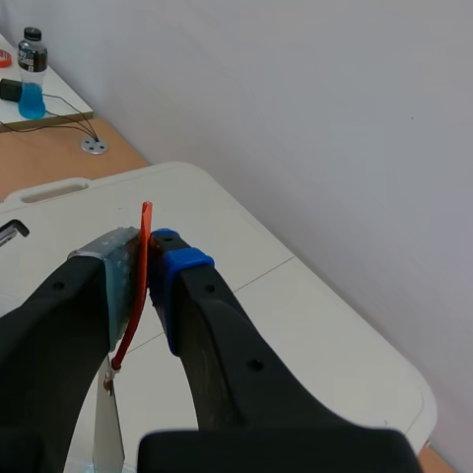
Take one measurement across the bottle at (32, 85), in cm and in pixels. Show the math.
Actual size ≈ 22.0 cm
Edges: (32, 28), (32, 118)
Size in the image = 118 − 28 = 90 px
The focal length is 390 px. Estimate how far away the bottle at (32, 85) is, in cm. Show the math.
Depth = focal length × actual size / size in the image = 390 × 22.0 / 90 = 95.3 cm
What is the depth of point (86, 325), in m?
0.092
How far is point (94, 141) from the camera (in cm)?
102.6
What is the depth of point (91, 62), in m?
1.061
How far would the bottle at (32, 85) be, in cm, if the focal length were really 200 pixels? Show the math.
Depth = focal length × actual size / size in the image = 200 × 22.0 / 90 = 48.9 cm
